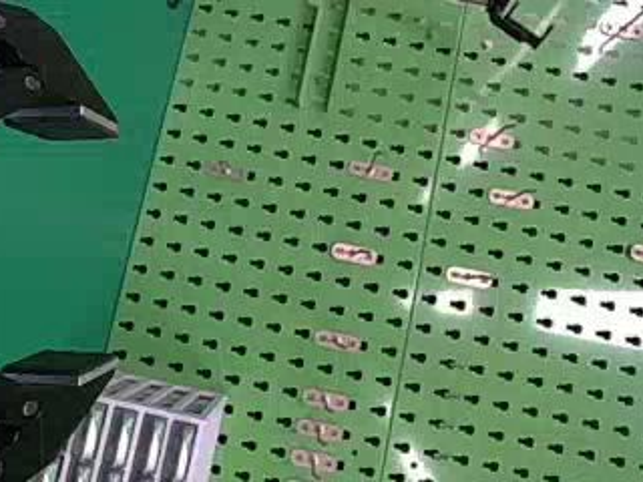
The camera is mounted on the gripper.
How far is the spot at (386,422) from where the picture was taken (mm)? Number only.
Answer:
718
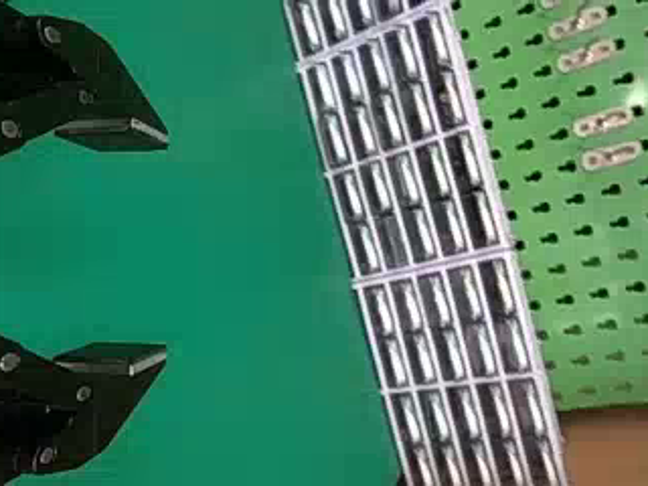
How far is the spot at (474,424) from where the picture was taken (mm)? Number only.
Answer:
582
